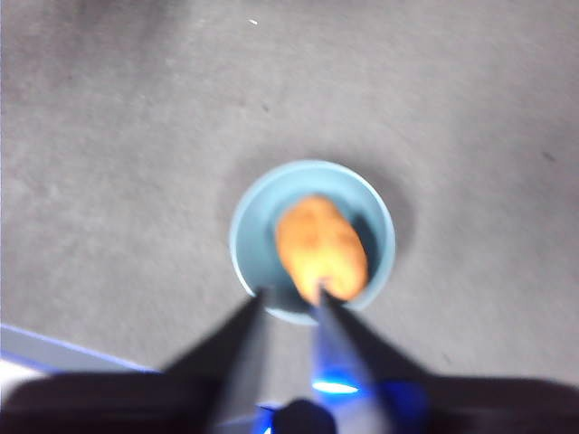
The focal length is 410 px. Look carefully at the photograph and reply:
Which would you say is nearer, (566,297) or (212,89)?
(566,297)

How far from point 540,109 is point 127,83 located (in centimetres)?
38.8

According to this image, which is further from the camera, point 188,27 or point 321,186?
point 188,27

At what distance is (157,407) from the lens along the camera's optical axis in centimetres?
5.3

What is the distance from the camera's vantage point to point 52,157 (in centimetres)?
41.3

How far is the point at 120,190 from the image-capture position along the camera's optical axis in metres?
0.394

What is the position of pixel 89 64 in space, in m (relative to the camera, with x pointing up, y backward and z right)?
(0.158, -0.428, -0.217)

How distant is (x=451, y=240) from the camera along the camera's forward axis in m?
0.340

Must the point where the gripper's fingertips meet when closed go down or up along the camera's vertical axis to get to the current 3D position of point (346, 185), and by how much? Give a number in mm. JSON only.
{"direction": "up", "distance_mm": 50}

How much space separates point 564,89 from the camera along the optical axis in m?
0.349

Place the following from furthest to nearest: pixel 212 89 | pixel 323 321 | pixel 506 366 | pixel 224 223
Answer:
pixel 212 89 > pixel 224 223 > pixel 506 366 > pixel 323 321

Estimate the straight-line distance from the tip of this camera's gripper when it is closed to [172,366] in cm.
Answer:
5.8

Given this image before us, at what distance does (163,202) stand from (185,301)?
3.74 inches

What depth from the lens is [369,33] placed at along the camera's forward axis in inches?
15.24

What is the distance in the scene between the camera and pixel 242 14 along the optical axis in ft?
1.350

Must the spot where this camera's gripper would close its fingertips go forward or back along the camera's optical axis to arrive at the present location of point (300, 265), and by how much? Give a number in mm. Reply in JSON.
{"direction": "forward", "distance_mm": 158}

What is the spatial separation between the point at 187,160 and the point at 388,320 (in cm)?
23.4

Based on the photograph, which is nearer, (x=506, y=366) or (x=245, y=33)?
(x=506, y=366)

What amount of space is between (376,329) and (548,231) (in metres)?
0.159

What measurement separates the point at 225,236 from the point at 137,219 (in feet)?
0.288

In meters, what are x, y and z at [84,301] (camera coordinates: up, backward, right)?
(-0.079, -0.377, -0.195)

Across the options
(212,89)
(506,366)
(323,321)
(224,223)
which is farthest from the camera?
(212,89)

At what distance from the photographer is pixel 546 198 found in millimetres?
334

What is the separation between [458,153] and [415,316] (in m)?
0.143

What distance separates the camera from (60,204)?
401 millimetres

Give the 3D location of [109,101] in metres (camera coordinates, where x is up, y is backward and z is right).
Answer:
(0.116, -0.415, -0.189)

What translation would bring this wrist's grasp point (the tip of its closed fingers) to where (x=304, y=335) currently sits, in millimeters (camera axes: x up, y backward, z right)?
(-76, -210, 7)
